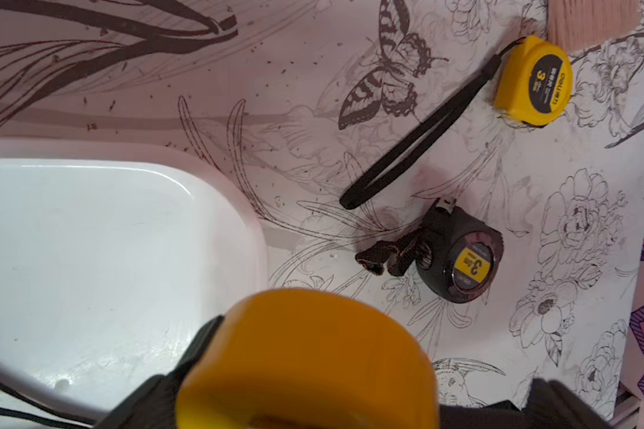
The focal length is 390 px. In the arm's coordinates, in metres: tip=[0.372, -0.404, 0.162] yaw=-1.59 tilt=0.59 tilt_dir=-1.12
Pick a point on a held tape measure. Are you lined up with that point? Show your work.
Held tape measure: at (307, 380)
Spot straight below the gripper: (226, 224)
Offset right in the picture ~ -0.017 m (measured in the arm's xy plane; from this camera angle, the point appears right of the landing spot)
Offset up in the picture ~ 0.020 m (measured in the arm's xy plane; from this camera angle, the point appears below the landing spot)
Picture right, in the arm's axes = (cos(yaw), sin(yaw)) = (cos(-1.59), sin(-1.59)) = (-0.019, -1.000)
Picture up, in the arm's axes = (-sin(yaw), cos(yaw)) = (1.000, -0.019)
Move = offset right * picture right + offset up * picture up = -0.017 * (-0.019, -1.000) + 0.020 * (1.000, -0.019) = (0.020, 0.017) m
New position = tip + move = (0.372, -0.404) + (0.020, 0.017) = (0.392, -0.387) m
Length of the move = sqrt(0.020**2 + 0.017**2) = 0.026 m
Lined up (within 0.02 m)? 0.026 >= 0.02, so no
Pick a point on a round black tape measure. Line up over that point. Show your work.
Round black tape measure: at (462, 257)
Spot straight below the gripper: (226, 224)
Offset right in the picture ~ 0.141 m
Offset up in the picture ~ -0.034 m
Picture right, in the arm's axes = (cos(yaw), sin(yaw)) = (cos(-1.59), sin(-1.59)) = (-0.019, -1.000)
Picture up, in the arm's axes = (-sin(yaw), cos(yaw)) = (1.000, -0.019)
Move = offset right * picture right + offset up * picture up = 0.141 * (-0.019, -1.000) + (-0.034) * (1.000, -0.019) = (-0.037, -0.140) m
New position = tip + move = (0.372, -0.404) + (-0.037, -0.140) = (0.335, -0.544) m
Length of the move = sqrt((-0.037)**2 + (-0.140)**2) = 0.145 m
Lined up before moving (within 0.02 m)? 0.145 >= 0.02, so no
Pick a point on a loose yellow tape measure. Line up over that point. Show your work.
Loose yellow tape measure: at (535, 79)
Spot straight below the gripper: (226, 224)
Offset right in the picture ~ 0.209 m
Offset up in the picture ~ 0.074 m
Picture right, in the arm's axes = (cos(yaw), sin(yaw)) = (cos(-1.59), sin(-1.59)) = (-0.019, -1.000)
Picture up, in the arm's axes = (-sin(yaw), cos(yaw)) = (1.000, -0.019)
Move = offset right * picture right + offset up * picture up = 0.209 * (-0.019, -1.000) + 0.074 * (1.000, -0.019) = (0.070, -0.210) m
New position = tip + move = (0.372, -0.404) + (0.070, -0.210) = (0.442, -0.614) m
Length of the move = sqrt(0.070**2 + (-0.210)**2) = 0.221 m
Lined up before moving (within 0.02 m)? 0.221 >= 0.02, so no
